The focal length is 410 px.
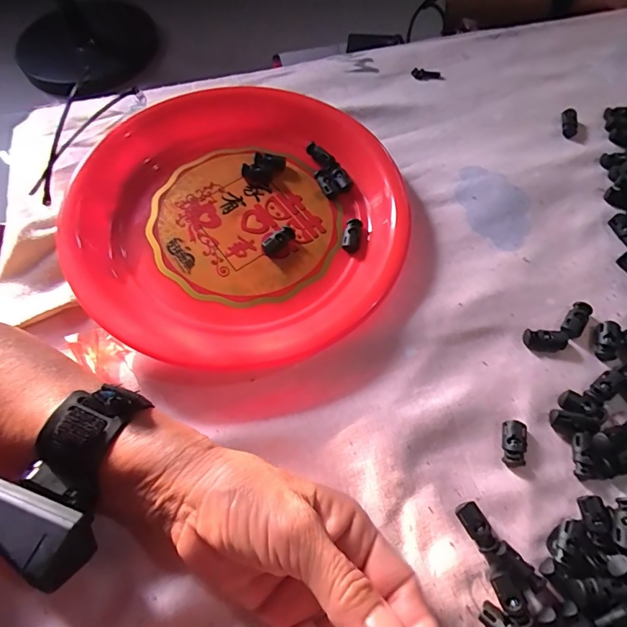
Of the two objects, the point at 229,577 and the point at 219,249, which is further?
the point at 219,249

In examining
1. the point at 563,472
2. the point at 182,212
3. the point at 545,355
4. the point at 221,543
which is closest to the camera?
the point at 221,543

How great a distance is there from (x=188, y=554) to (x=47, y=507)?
75 millimetres

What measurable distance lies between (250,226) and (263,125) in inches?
4.29

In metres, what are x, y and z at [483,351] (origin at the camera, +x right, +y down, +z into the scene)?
(0.122, 0.027, 0.292)

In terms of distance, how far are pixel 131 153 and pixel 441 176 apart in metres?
0.27

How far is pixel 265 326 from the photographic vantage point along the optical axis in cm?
29.7

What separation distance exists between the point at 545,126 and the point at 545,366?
0.24 m

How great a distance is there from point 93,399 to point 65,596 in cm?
11.6

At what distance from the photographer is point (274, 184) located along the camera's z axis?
0.35 meters

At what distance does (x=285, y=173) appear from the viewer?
0.35m

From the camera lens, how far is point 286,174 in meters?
0.35

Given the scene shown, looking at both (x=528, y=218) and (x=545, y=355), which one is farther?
(x=528, y=218)

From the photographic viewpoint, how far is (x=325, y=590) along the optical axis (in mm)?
172

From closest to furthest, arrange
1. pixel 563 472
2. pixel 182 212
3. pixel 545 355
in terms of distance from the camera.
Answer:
1. pixel 563 472
2. pixel 545 355
3. pixel 182 212

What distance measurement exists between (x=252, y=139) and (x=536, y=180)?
0.25 metres

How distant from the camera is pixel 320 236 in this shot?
1.085 feet

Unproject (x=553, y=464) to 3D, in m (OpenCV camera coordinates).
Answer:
(0.153, 0.096, 0.259)

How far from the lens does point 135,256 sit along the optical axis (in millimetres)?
313

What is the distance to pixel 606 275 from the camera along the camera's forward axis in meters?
0.31

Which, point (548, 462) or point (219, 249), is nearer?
point (548, 462)

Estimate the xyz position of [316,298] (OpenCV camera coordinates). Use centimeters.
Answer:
(0.2, -1.2, 31.0)

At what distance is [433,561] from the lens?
0.24m
